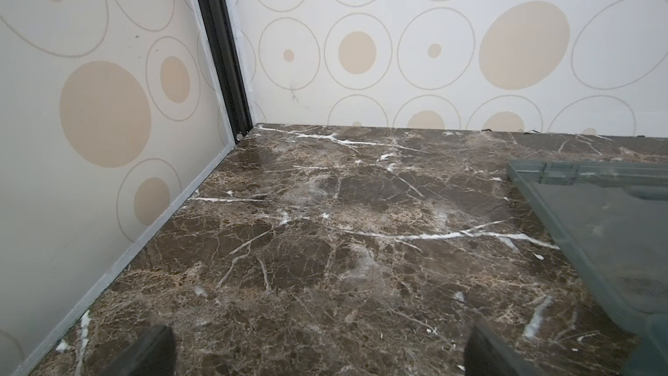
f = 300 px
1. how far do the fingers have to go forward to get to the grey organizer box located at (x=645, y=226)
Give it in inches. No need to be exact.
6
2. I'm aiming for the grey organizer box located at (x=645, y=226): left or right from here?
right
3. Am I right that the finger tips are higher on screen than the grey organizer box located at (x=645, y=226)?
no
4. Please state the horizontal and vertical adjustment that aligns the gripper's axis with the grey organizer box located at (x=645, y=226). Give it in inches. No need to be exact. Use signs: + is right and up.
[11, -3]
